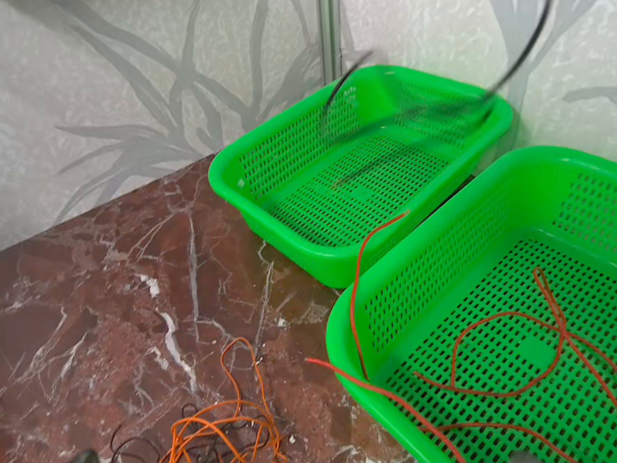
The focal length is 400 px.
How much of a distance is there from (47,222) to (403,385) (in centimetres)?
64.0

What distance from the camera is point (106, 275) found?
0.544 meters

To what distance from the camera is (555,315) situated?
422 mm

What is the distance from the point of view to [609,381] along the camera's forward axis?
375mm

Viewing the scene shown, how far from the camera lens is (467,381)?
0.387 meters

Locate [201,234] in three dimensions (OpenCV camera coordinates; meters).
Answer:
(-0.156, 0.006, 0.580)

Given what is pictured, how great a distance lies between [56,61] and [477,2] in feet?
1.953

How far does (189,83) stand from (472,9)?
0.459 m

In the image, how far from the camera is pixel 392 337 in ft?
1.354

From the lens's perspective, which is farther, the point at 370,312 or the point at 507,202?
the point at 507,202

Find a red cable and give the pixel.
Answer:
(545, 362)

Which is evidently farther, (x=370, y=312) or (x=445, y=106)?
(x=445, y=106)

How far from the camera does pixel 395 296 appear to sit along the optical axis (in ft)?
1.296

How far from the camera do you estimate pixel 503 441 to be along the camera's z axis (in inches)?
13.70

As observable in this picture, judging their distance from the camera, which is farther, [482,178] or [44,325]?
[44,325]

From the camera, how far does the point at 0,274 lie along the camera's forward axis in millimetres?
566

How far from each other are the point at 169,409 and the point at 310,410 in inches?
5.67

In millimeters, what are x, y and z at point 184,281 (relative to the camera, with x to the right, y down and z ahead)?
(-163, 62, 521)
